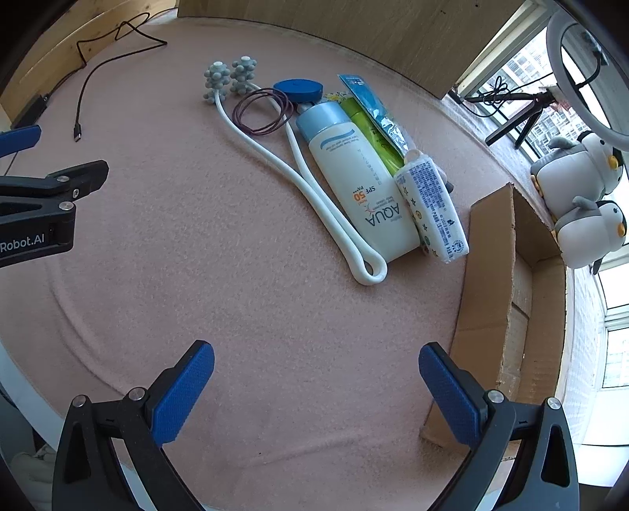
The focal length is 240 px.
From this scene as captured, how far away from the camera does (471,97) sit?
323 mm

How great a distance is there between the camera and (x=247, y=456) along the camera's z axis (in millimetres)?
129

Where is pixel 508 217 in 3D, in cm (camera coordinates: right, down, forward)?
(17.8, -5.1, 16.7)

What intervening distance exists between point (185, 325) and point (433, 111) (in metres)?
0.403

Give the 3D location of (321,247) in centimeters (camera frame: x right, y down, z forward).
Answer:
(0.4, -1.9, 17.5)

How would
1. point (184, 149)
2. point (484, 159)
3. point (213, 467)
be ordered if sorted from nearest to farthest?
point (213, 467) → point (184, 149) → point (484, 159)

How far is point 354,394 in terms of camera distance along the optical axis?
15.9cm

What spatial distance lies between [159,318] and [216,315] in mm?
41

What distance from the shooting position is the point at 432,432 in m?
0.152

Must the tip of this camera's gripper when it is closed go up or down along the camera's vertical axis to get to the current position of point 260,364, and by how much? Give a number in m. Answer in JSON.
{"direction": "down", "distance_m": 0.023}

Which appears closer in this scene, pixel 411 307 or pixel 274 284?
pixel 274 284

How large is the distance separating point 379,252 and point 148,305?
0.168m

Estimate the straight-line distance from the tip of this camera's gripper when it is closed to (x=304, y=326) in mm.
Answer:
32

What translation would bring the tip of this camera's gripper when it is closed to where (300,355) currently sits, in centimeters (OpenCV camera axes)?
(-1.2, 1.9, 2.6)

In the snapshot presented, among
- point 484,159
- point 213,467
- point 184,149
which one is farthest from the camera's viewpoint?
point 484,159

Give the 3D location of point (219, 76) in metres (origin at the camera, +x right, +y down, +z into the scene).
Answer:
(-0.084, -0.171, 0.147)

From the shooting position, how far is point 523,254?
0.797 feet

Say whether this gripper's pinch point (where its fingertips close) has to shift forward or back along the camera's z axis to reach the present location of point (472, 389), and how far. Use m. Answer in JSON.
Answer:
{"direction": "back", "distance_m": 0.064}

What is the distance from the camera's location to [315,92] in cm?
18.4

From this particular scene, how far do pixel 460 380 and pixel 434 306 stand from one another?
0.427 feet

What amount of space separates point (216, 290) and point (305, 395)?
0.092 metres

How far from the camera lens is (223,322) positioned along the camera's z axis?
14.6 cm

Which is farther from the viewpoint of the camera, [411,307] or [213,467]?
[411,307]

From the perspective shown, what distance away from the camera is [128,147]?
14.7cm

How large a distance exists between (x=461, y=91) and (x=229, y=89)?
1.489ft

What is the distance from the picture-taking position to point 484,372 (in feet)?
0.444

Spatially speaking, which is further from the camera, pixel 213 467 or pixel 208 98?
pixel 208 98
